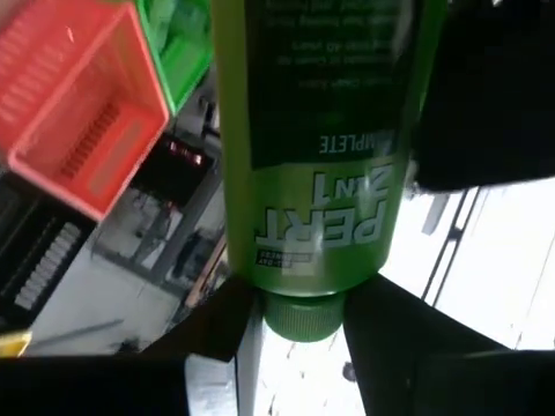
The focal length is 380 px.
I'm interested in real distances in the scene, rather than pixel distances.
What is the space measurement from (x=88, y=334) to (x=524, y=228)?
13.189 feet

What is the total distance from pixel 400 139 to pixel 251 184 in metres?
0.029

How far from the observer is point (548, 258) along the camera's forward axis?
2.944 meters

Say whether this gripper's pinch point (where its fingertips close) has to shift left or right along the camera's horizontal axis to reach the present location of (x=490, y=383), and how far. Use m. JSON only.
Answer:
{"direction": "right", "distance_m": 0.016}

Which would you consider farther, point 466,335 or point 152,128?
point 152,128

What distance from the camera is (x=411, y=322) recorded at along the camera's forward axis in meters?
0.067

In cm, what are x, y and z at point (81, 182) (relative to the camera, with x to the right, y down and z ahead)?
(-16.9, -2.2, 31.7)

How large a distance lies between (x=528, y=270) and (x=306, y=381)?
6.416 feet

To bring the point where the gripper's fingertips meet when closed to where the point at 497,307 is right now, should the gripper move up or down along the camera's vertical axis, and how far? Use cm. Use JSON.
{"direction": "down", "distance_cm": 77.3}

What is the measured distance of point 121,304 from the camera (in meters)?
4.098

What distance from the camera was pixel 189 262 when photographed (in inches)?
136.03

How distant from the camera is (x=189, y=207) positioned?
266.4 cm

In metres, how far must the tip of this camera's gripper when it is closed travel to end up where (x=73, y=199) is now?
0.210

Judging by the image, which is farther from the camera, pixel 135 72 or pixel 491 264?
pixel 491 264

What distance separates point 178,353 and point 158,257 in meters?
2.920

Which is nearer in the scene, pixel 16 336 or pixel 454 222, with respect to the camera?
pixel 16 336

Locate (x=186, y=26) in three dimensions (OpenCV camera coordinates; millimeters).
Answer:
(-84, -167, 339)

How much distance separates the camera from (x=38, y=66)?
0.640ft

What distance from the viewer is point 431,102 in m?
0.104

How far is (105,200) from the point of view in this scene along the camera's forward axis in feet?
1.053

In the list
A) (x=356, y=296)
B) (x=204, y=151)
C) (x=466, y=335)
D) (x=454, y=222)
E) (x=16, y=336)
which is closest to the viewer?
(x=466, y=335)

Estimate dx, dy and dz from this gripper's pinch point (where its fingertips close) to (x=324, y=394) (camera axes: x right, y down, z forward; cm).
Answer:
(35.8, 145.4, 283.4)

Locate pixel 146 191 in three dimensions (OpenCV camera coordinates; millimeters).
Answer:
(-940, -120, 2650)

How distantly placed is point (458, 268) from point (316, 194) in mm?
3305

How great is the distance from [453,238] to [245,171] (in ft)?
10.815

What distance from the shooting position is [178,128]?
3064 millimetres

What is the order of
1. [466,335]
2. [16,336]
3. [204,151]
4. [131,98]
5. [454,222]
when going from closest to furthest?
[466,335] < [16,336] < [131,98] < [204,151] < [454,222]
